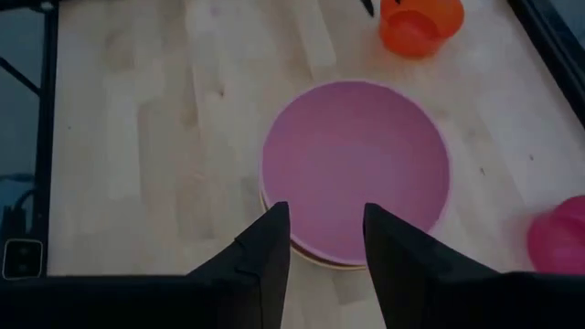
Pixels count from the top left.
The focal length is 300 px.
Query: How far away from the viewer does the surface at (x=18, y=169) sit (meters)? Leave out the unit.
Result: 0.393
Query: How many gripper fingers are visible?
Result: Two fingers
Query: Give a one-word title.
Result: Tabletop
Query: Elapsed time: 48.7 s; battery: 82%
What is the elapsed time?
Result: The elapsed time is 48.7 s.
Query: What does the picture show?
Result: A black gripper is above a light wooden surface with a round pink item, an orange item and another pink item at the right edge.
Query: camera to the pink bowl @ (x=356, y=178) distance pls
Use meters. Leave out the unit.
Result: 0.270
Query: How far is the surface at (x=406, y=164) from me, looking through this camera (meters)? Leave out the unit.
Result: 0.259
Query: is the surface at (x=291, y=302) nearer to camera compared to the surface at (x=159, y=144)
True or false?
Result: True
